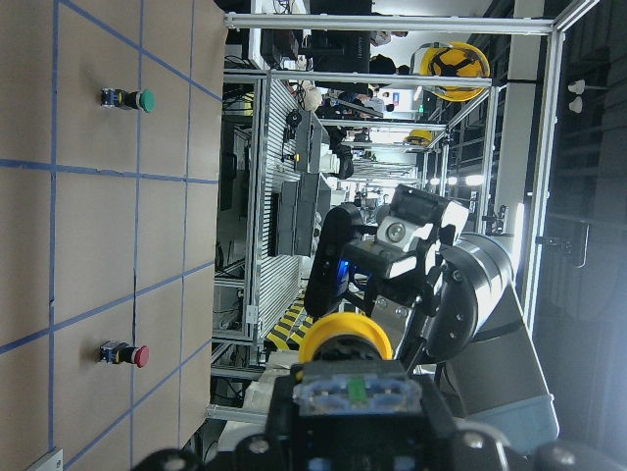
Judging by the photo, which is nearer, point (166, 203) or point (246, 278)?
point (166, 203)

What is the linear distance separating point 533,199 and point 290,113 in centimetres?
130.5

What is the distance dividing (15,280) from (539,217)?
1321 mm

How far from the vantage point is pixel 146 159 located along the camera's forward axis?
0.910 m

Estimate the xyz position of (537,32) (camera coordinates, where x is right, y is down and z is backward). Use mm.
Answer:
(621, -581, -1315)

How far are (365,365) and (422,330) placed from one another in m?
0.120

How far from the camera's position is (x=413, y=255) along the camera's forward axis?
0.235 metres

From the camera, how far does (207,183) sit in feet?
4.046

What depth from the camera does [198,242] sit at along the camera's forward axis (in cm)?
120.8

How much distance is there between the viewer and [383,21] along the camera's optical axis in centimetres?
141.8

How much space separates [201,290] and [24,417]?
636 mm

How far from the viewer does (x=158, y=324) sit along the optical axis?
3.300 feet

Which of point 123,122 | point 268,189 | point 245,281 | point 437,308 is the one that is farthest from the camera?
point 268,189

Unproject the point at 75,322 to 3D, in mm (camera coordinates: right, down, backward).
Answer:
(-387, 138, -721)

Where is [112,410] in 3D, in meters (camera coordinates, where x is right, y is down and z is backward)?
(-0.385, 0.323, -0.842)

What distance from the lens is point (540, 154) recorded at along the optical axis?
1333mm

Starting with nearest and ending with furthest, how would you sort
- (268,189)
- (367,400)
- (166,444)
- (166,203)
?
(367,400) < (166,203) < (166,444) < (268,189)

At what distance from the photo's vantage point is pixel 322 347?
0.172 metres

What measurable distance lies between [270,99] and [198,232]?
0.913 m

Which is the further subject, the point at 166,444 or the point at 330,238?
the point at 166,444

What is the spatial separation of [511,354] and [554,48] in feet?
3.877

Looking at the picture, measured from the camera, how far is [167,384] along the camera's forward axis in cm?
106.1

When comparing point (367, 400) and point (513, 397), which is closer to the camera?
point (367, 400)
